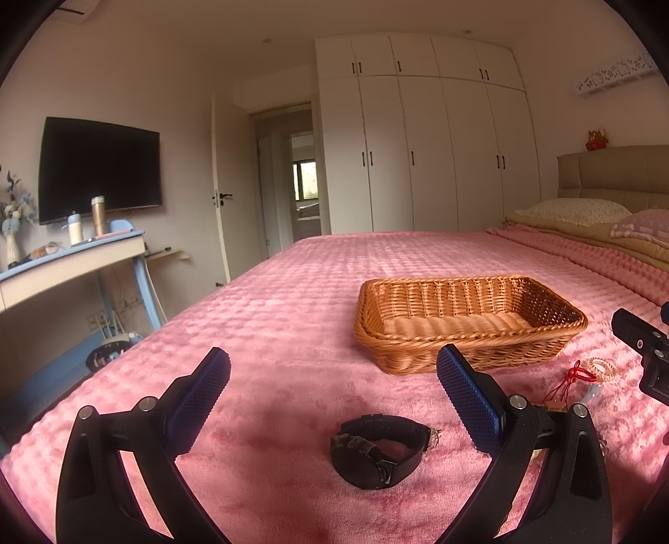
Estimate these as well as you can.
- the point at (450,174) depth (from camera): 194.6 cm
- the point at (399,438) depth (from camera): 17.3 cm
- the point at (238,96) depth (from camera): 234.6 cm
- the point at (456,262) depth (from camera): 70.0 cm
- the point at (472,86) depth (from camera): 164.9 cm
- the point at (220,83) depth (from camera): 195.5 cm
